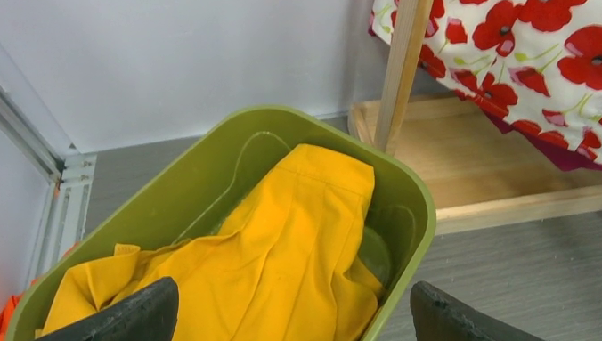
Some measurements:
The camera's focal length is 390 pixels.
Query: Tell which is farther away: the point at [185, 20] or the yellow skirt at [280, 257]. Answer in a sentence.
Result: The point at [185, 20] is the more distant one.
Query: Tell which is farther away: the green bin at [404, 187] or the point at [49, 157]. Answer in a sentence.
Result: The point at [49, 157] is the more distant one.
Query: Tell which is farther away: the point at [324, 205] or the point at [214, 105]. Answer in a sentence.
Result: The point at [214, 105] is the more distant one.
Query: Give me the range from the camera to the point at [296, 55]. Answer in a sentence.
Result: I'd say 608 mm.
Query: What's the camera depth reading for the point at [501, 168]? Tell me briefly.
Result: Maybe 589 mm.
Query: how far away is the point at [87, 165] from the camera in this shot
Tell me briefly.
Result: About 637 mm.
